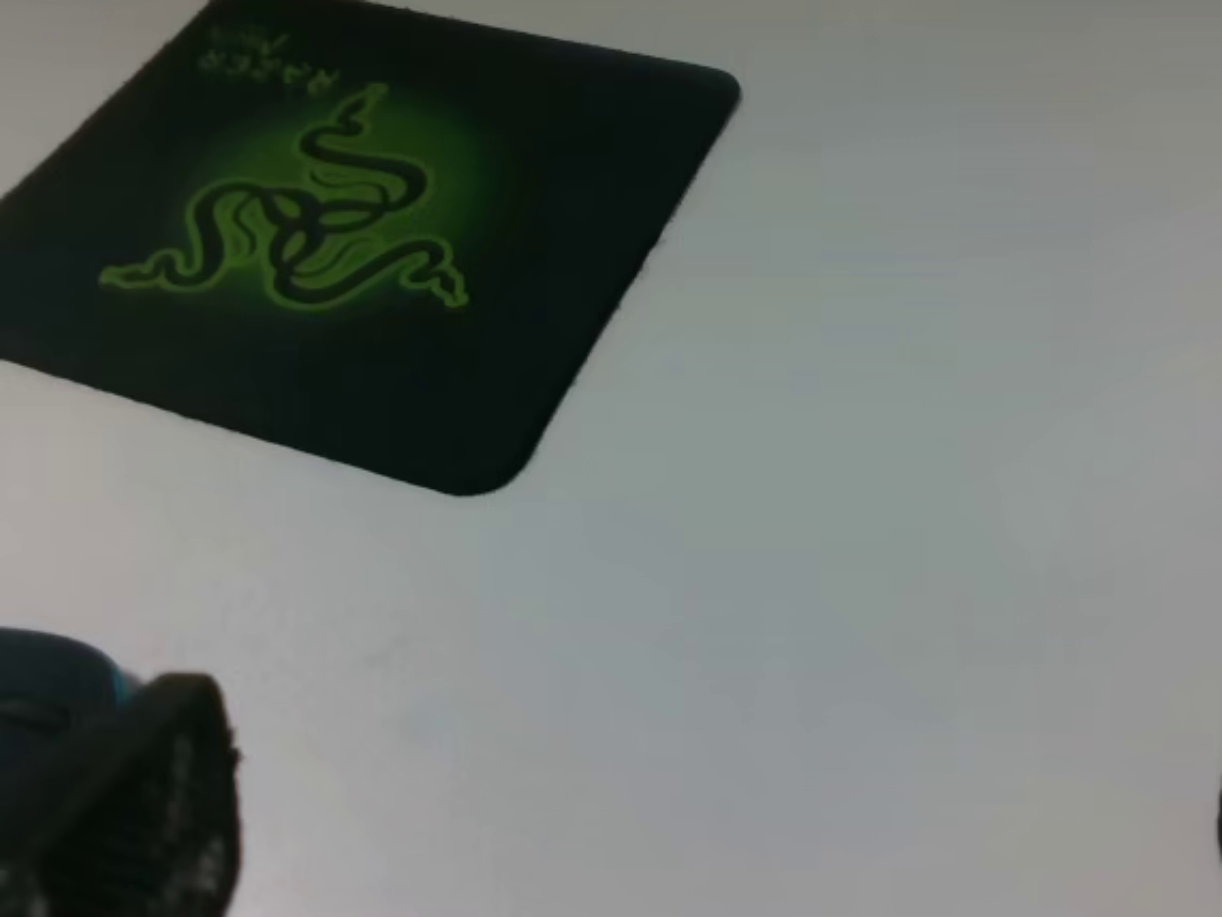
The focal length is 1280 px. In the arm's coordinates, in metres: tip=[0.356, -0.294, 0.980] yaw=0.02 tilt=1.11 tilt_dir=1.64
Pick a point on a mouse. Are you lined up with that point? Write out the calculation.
Mouse: at (56, 678)
Spot straight below the gripper: below the picture
Gap right in the picture ≈ -0.212 m
Gap up in the picture ≈ 0.146 m
Picture right, in the arm's axes = (cos(yaw), sin(yaw)) = (cos(0.02), sin(0.02)) = (1.000, 0.020)
Picture up, in the arm's axes = (-sin(yaw), cos(yaw)) = (-0.020, 1.000)
Move = gap right × picture right + gap up × picture up = -0.212 × (1.000, 0.020) + 0.146 × (-0.020, 1.000) = (-0.215, 0.142) m
Goal = tip + move = (0.356, -0.294) + (-0.215, 0.142) = (0.141, -0.152) m
Length of the move = √((-0.215)² + 0.142²) = 0.258 m
Lined up (within 0.02 m)? 0.258 ≥ 0.02, so no
